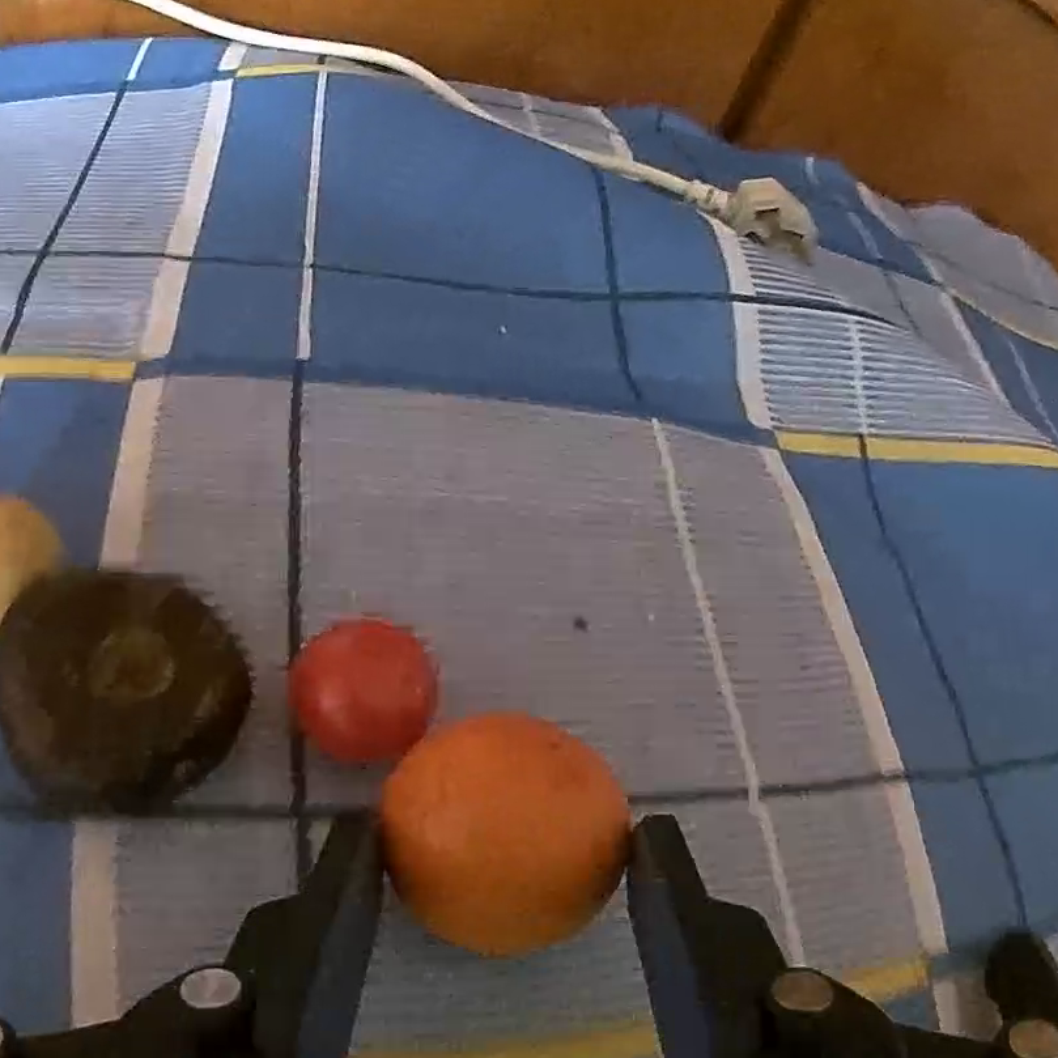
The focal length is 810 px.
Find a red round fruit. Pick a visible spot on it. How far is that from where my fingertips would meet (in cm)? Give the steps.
Where the fingertips would meet: pixel (499, 831), depth ≈ 13.1 cm
Red round fruit: pixel (365, 691), depth ≈ 12.8 cm
Forward = object depth − fingertip depth = 12.8 − 13.1 = -0.3 cm
Right of the fingertips ≈ -2.2 cm
Down from the fingertips ≈ -2.4 cm
Straight-line distance = √(forward² + right² + down²) = √((-0.3)² + (-2.2)² + (-2.4)²) = 3.3 cm
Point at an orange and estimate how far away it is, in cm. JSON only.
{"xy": [505, 832], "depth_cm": 10.1}
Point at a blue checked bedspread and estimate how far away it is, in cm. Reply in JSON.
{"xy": [640, 523], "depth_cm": 19.2}
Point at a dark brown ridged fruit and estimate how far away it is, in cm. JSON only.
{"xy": [123, 687], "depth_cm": 11.5}
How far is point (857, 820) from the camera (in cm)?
16.5
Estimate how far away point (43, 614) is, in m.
0.114
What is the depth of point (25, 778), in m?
0.120
